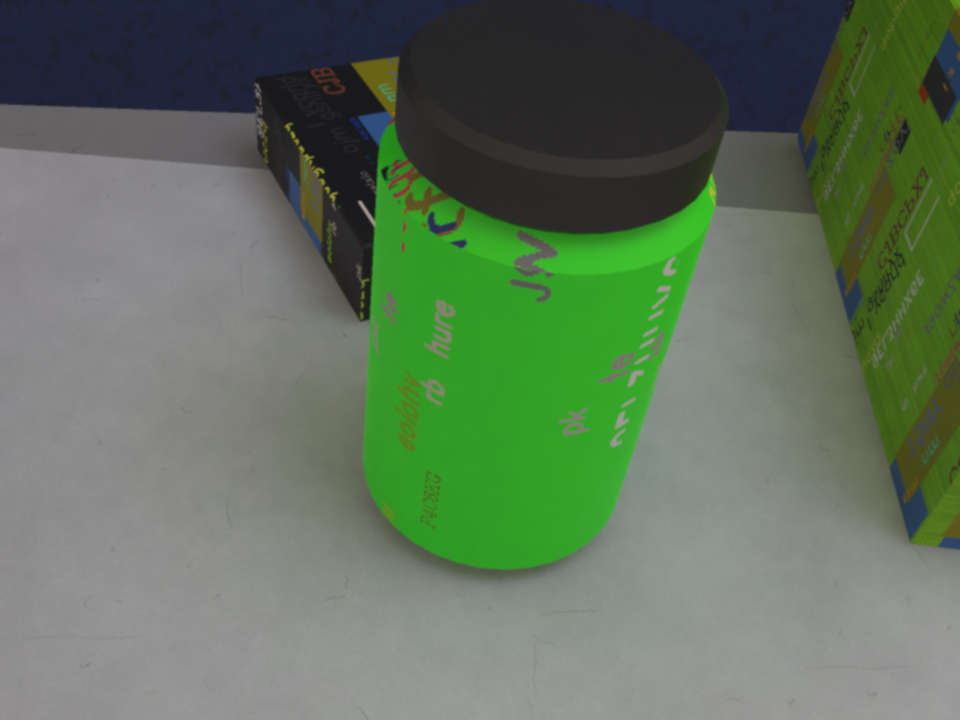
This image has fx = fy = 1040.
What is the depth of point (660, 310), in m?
0.193
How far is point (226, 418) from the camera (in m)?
0.267
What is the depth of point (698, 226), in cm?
18.8
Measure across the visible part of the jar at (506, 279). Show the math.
Actual size ≈ 6.0 cm
Opposite edges: (374, 249), (677, 318)
Size in pixels = √((677 − 374)² + (318 − 249)²) = 311 px
